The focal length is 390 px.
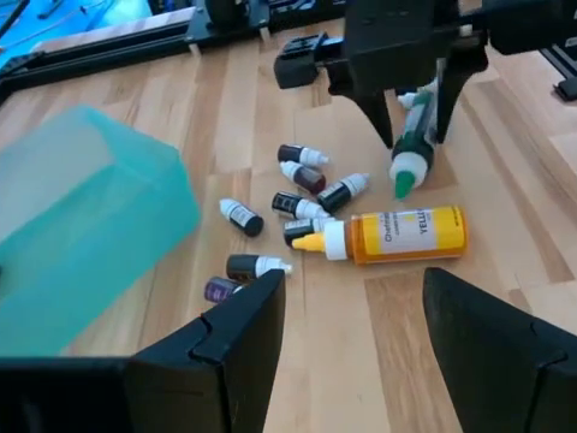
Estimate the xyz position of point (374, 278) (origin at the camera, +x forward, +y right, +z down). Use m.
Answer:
(0.270, 0.061, 0.044)

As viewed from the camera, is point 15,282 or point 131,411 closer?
point 131,411

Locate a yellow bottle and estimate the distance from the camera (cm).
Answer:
[402,235], 25.1 cm

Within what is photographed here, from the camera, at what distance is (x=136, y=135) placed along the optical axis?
34.2 cm

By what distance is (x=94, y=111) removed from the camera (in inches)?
15.27

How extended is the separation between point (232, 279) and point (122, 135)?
0.182 meters

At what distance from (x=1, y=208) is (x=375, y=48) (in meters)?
0.378

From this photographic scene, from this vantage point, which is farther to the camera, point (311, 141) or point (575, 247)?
point (311, 141)

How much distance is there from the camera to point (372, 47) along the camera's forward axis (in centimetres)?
20.1

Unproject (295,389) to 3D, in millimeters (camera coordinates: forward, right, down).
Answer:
(234, 4, 104)

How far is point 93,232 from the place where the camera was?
274 millimetres

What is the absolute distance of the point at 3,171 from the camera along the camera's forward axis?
0.381 meters

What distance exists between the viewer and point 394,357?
231 mm

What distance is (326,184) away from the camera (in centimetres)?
33.6

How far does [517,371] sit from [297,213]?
25.4cm

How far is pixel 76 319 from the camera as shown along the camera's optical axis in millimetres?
294

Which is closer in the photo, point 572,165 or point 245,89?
point 572,165

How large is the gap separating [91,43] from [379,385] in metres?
0.683
